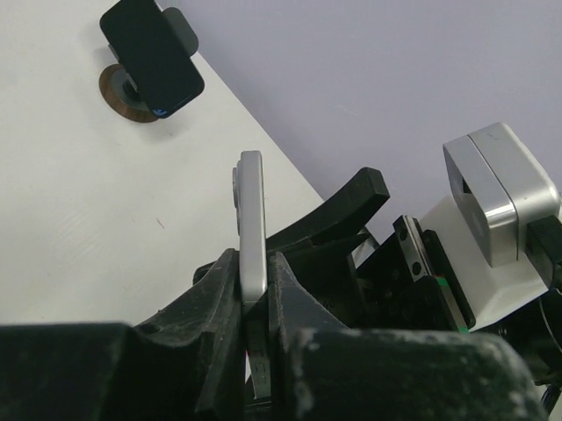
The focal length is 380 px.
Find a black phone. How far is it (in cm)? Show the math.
Pixel: (150, 53)
Opposite edges: (126, 69), (177, 38)
Size in the image = √((177 − 126)² + (69 − 38)²) = 60 px
True size ≈ 7.3 cm
Distance from the camera = focal length × true size ÷ size in the image = 380 × 7.3 ÷ 60 = 46.2 cm
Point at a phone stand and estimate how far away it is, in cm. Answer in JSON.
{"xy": [117, 85], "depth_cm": 50.5}
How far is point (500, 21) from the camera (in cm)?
49.1
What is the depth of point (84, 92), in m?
0.478
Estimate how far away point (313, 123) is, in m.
0.682
